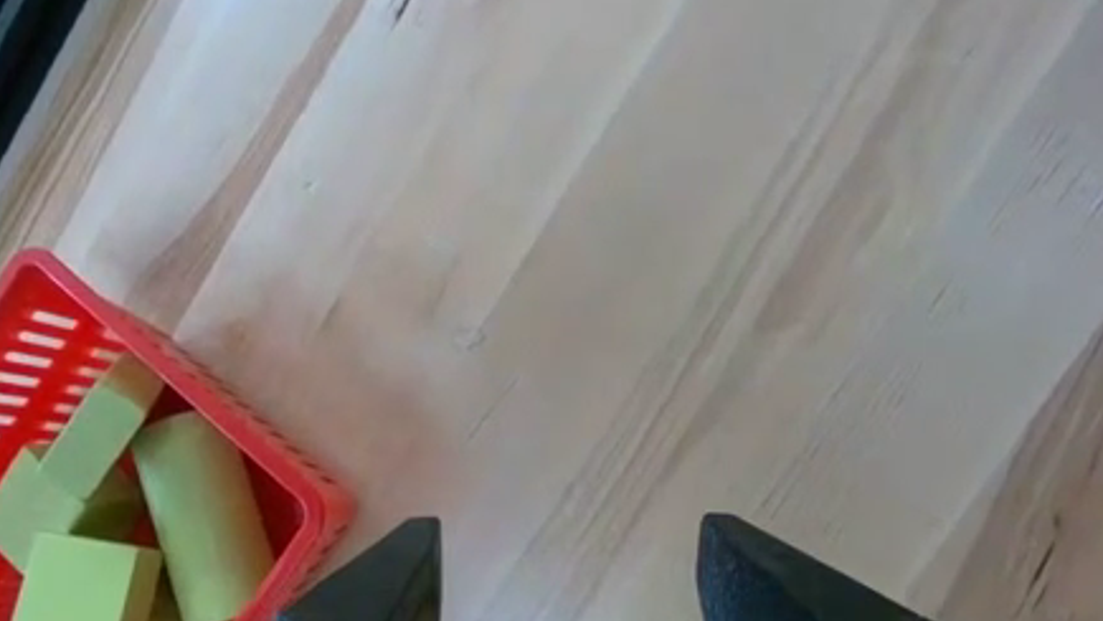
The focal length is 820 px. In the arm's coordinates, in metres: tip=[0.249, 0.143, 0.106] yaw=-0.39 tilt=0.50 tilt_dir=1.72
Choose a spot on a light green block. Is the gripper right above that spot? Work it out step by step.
Light green block: at (186, 457)
Going straight down, the gripper lands at: (661, 517)
Gap right in the picture ≈ -0.132 m
Gap up in the picture ≈ 0.016 m
Picture right, in the arm's axes = (cos(yaw), sin(yaw)) = (cos(-0.39), sin(-0.39)) = (0.925, -0.380)
Picture up, in the arm's axes = (-sin(yaw), cos(yaw)) = (0.380, 0.925)
Move = gap right × picture right + gap up × picture up = -0.132 × (0.925, -0.380) + 0.016 × (0.380, 0.925) = (-0.116, 0.065) m
Target = tip + move = (0.249, 0.143) + (-0.116, 0.065) = (0.133, 0.208) m
Distance to move = √((-0.116)² + 0.065²) = 0.133 m
Lined up (within 0.02 m)? 0.133 ≥ 0.02, so no
